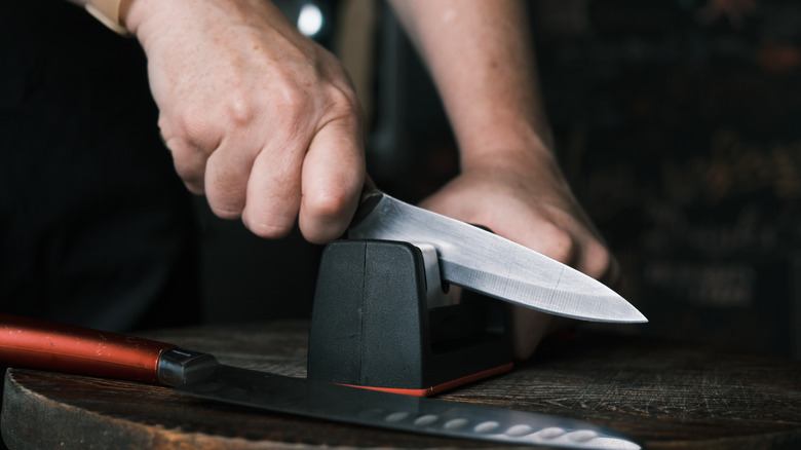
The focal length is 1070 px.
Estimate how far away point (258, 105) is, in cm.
46.8
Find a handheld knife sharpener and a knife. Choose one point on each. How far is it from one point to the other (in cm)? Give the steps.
Handheld knife sharpener: pixel (401, 322), depth ~ 44.2 cm
Knife: pixel (491, 262), depth ~ 46.5 cm
Offset across the image ~ 4.6 cm
Depth offset = 46.5 - 44.2 = 2.3 cm
Distance = sqrt(offset across the image**2 + depth offset**2) = sqrt(4.6**2 + 2.3**2) = 5.1 cm
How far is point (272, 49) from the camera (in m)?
0.478
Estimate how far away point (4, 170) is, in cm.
63.6
